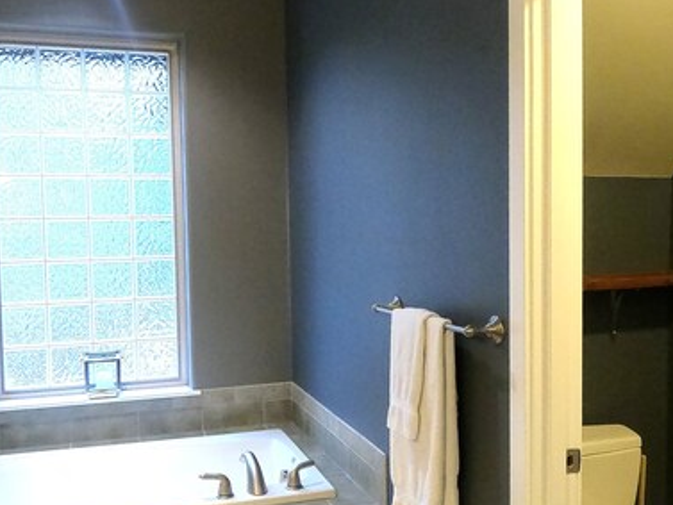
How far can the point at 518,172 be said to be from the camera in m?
1.51

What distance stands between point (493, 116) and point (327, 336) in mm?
1497

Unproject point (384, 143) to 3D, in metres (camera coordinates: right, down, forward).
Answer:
(0.16, -0.35, 2.27)

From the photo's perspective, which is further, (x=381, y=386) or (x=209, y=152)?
(x=209, y=152)

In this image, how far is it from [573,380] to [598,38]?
41.2 inches

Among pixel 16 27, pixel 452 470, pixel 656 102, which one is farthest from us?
pixel 16 27

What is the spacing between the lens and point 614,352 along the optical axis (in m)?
2.62

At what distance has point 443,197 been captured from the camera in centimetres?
189

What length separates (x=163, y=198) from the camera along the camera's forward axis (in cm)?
332

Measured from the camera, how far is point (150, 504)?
2.54 meters

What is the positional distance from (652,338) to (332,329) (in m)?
1.24

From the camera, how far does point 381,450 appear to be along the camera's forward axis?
2371mm

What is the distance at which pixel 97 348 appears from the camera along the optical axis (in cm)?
326

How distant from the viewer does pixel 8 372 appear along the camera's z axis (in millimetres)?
3137

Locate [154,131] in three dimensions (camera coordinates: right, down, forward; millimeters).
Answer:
(-871, -579, 3308)

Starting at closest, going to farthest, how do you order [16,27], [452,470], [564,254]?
[564,254] → [452,470] → [16,27]

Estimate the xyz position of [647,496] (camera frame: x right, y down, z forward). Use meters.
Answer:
(1.21, 0.95, 2.69)

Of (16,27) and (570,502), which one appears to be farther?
(16,27)

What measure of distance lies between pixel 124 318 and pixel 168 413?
50 cm

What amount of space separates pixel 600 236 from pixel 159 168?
2.00m

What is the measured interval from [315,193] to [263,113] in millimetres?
602

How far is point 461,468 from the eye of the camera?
1828 mm

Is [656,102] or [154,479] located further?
[154,479]
